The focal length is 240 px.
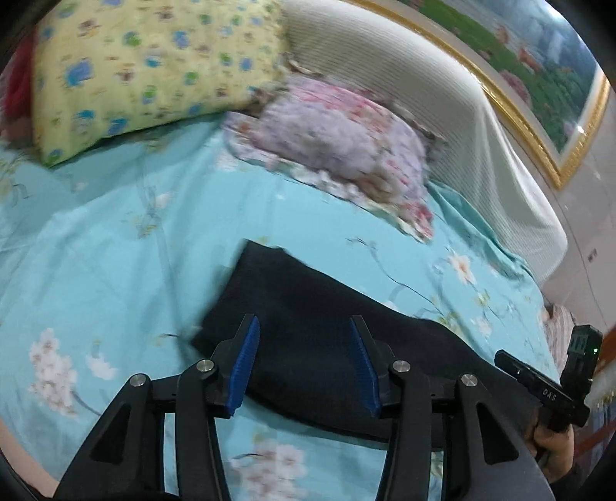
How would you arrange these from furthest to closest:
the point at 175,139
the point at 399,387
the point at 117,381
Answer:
the point at 175,139 > the point at 117,381 > the point at 399,387

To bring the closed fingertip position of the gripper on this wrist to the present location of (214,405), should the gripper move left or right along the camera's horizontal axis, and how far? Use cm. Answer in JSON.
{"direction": "left", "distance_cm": 2.8}

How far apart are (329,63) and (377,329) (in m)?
0.543

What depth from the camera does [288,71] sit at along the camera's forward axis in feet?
1.298

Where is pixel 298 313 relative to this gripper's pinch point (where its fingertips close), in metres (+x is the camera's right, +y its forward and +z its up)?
(-0.004, 0.066, -0.011)

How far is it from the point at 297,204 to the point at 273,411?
0.884ft

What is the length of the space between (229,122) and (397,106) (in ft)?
1.204

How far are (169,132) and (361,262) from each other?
1.190 ft

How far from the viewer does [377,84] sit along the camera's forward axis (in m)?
0.410

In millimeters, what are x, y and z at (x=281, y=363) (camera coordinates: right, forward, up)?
(-16, 164, -78)

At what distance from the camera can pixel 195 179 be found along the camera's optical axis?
26.0 cm

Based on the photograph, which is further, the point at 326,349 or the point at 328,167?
the point at 328,167

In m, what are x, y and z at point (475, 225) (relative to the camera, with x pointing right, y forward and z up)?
(0.517, 0.572, 0.102)

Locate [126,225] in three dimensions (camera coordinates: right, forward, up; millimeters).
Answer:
(-182, 195, 35)

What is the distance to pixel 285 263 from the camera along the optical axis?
8.27 inches

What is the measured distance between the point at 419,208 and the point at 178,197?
1.532 ft

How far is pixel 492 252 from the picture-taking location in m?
0.552

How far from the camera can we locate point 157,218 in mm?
212

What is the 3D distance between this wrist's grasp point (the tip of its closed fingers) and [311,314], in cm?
7.2

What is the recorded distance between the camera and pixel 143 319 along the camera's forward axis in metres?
0.150

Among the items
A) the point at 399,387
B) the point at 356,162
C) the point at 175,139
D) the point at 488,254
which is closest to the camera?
the point at 399,387

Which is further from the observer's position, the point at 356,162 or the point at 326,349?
the point at 356,162

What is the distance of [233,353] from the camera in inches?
3.29

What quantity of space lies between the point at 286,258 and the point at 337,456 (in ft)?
0.608

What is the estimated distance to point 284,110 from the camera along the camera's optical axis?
37.5 centimetres

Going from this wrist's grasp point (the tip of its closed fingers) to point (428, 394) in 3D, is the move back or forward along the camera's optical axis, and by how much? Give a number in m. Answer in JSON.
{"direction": "back", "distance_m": 0.072}

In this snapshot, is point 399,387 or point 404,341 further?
point 404,341
